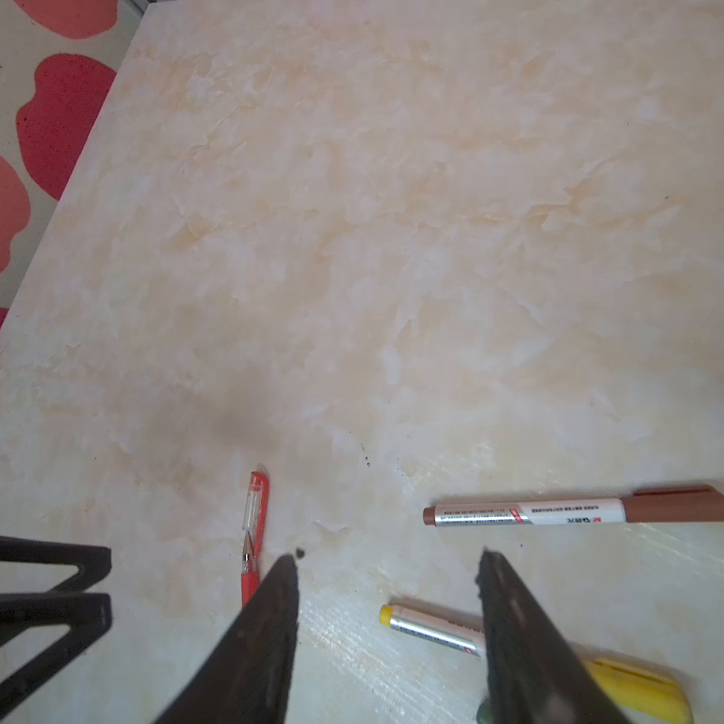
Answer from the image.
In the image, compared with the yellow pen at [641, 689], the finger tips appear higher.
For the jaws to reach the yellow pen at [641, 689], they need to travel 0.111 metres to the right, 0.116 metres down and 0.031 metres forward.
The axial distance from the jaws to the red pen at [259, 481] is 0.154 metres.
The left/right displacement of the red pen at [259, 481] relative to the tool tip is 0.088 metres to the left.
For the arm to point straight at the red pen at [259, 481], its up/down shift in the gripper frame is 0.122 metres down.
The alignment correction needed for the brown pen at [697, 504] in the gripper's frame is 0.140 metres to the right and 0.054 metres down.
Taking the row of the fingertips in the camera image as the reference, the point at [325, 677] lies below it.
